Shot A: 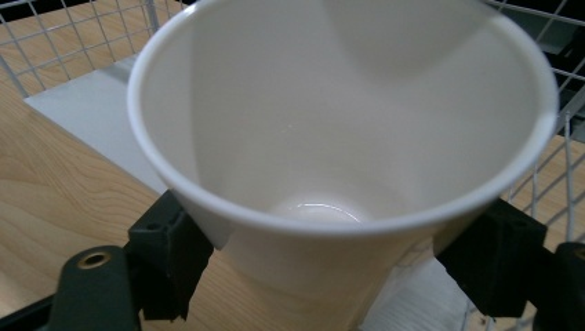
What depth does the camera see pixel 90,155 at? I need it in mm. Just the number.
253

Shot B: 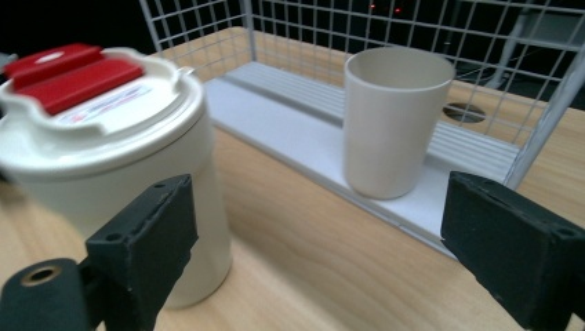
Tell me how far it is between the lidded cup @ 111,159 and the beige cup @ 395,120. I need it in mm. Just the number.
165

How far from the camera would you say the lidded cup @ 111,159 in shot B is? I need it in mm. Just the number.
113

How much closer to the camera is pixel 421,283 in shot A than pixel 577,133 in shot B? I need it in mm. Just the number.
154

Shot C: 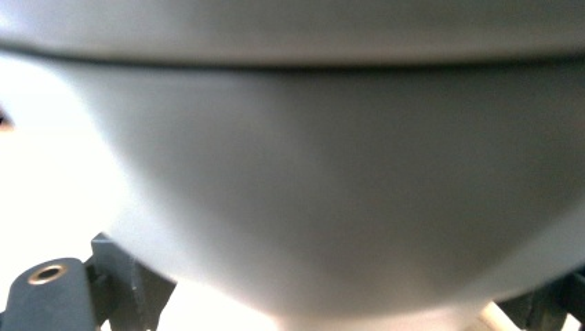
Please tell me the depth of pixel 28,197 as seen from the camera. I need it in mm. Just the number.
197

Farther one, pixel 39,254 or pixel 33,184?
pixel 33,184

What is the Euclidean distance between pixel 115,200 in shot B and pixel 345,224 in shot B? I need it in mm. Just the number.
180

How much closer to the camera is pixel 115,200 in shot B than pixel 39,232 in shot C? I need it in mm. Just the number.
51

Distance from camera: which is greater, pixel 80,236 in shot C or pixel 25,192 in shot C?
pixel 25,192 in shot C

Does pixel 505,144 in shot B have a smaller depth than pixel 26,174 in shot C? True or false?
False.

